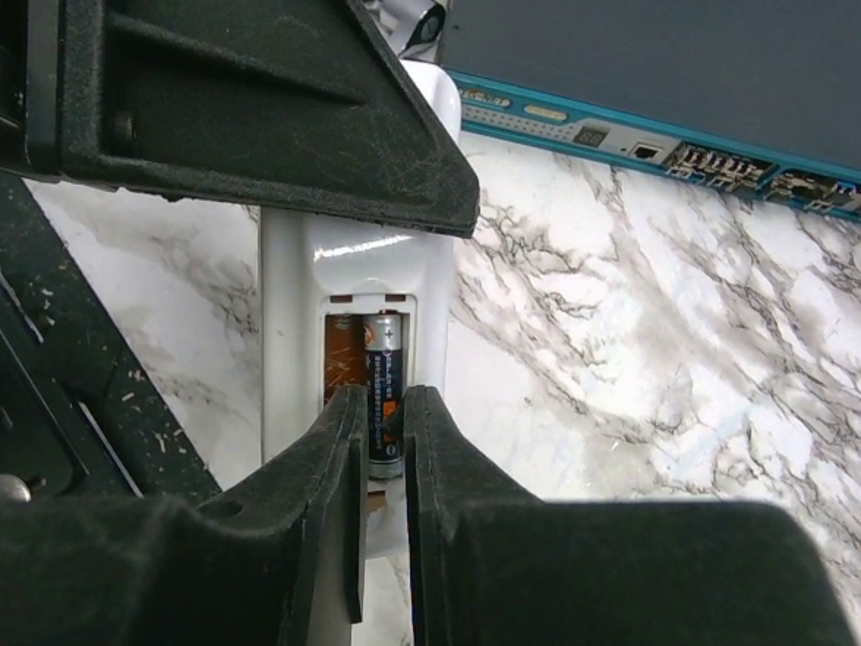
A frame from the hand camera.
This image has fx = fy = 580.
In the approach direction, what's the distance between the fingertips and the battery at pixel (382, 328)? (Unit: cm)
1.0 centimeters
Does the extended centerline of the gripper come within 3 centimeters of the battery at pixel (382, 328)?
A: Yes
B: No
A
